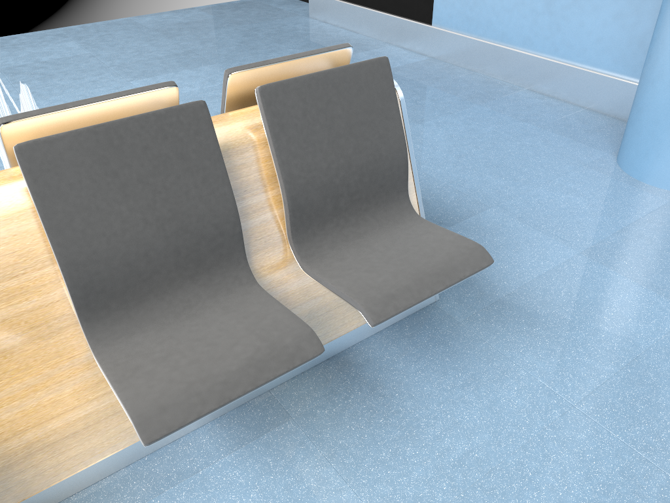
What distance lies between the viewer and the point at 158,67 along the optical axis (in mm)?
4745

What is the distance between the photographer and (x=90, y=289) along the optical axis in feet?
4.88

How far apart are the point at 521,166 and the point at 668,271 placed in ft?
3.40

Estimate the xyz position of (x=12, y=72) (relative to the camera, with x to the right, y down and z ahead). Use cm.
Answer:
(-260, -144, 467)

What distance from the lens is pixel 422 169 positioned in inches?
125

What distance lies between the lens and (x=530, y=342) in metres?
2.06

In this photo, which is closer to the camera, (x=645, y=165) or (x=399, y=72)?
(x=645, y=165)

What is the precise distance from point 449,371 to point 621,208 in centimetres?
146

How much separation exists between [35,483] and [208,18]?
5512mm

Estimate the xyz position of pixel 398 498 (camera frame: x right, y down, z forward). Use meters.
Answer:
(0.17, 0.67, 1.58)

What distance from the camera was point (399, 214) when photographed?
203cm

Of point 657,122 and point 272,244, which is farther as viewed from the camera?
point 657,122

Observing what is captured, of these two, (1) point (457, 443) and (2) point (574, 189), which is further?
(2) point (574, 189)

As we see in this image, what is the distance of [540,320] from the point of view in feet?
7.09

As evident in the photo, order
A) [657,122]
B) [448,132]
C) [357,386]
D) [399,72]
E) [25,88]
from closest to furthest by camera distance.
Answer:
1. [357,386]
2. [25,88]
3. [657,122]
4. [448,132]
5. [399,72]

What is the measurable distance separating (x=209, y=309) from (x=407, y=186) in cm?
83

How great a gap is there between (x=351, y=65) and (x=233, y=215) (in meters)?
0.61

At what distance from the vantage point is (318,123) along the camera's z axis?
178 centimetres

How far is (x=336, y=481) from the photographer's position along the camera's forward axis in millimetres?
1621

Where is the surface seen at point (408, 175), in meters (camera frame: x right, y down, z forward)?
(0.27, -0.27, 2.09)

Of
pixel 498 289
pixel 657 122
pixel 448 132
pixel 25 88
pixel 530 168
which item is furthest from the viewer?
pixel 448 132

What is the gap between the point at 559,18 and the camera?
3.86 meters

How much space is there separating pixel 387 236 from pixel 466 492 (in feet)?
2.66
